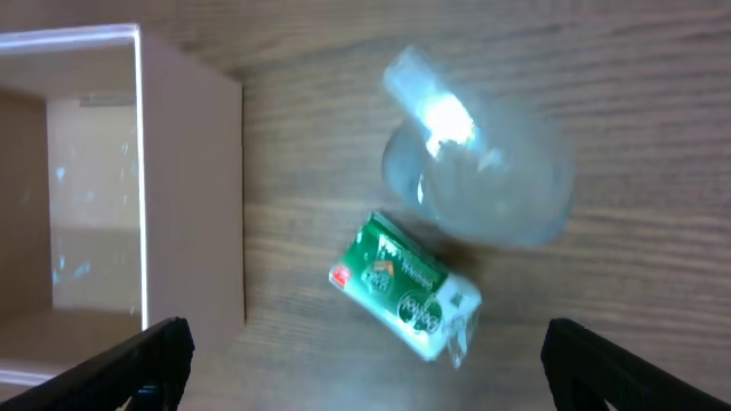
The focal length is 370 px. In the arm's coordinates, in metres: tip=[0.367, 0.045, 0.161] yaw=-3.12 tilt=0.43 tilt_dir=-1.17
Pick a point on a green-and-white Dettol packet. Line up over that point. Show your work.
Green-and-white Dettol packet: at (425, 300)
Going straight down, the gripper lands at: (401, 253)
Gap right in the image: about 0.015 m
Gap up in the image: about -0.029 m
Image right, in the arm's axes = (cos(yaw), sin(yaw)) = (cos(-3.12), sin(-3.12)) = (-1.000, -0.022)
Image up, in the arm's axes = (-sin(yaw), cos(yaw)) = (0.022, -1.000)
Move = gap right * image right + gap up * image up = 0.015 * (-1.000, -0.022) + (-0.029) * (0.022, -1.000) = (-0.016, 0.029) m
New position = tip + move = (0.367, 0.045) + (-0.016, 0.029) = (0.351, 0.074) m
Distance to move = sqrt((-0.016)^2 + 0.029^2) = 0.033 m
Lined up before moving (within 0.02 m)? 0.033 >= 0.02, so no
